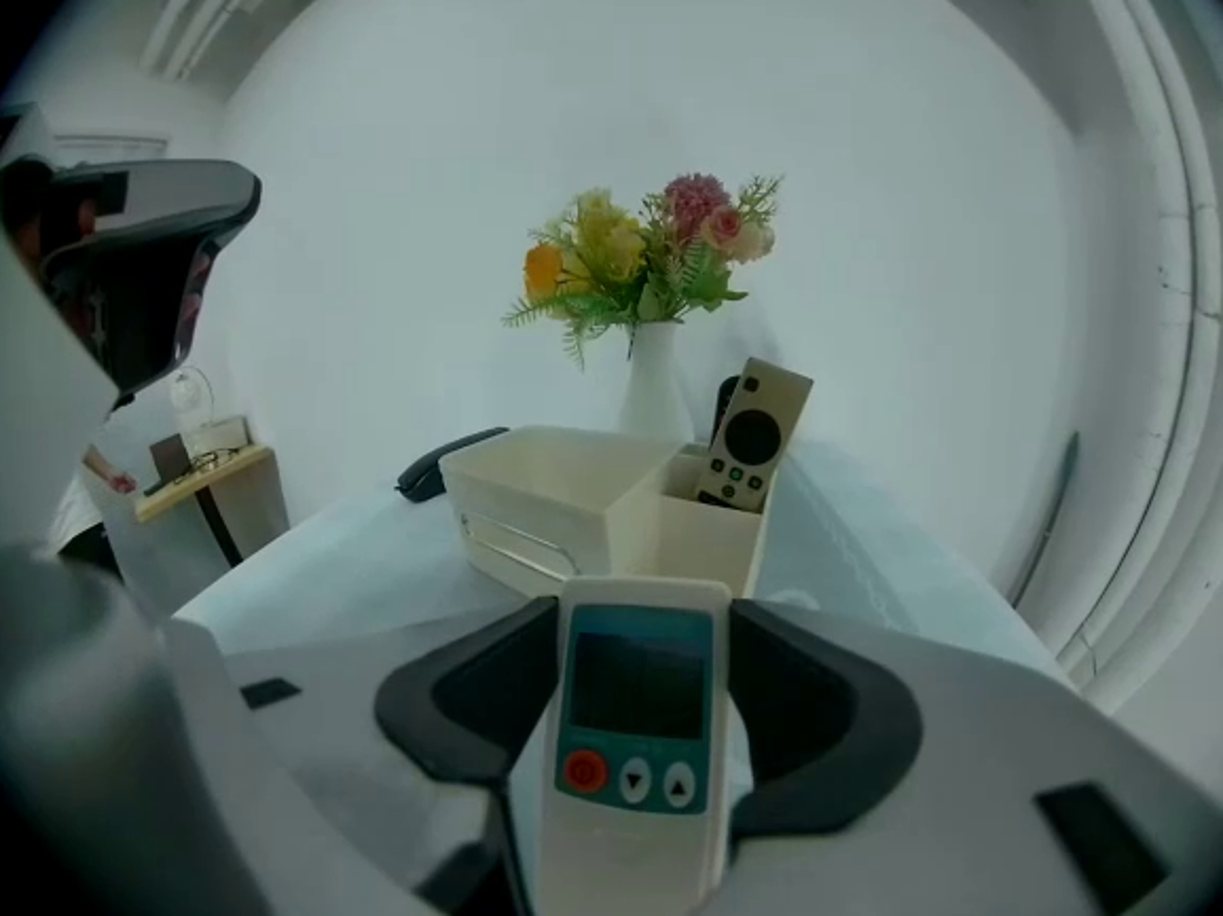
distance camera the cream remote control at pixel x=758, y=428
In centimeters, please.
Around 18.6 centimeters.
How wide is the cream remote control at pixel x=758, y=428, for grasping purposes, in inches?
Around 1.6 inches, I'd say.
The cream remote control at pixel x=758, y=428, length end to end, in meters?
0.091 meters, roughly.
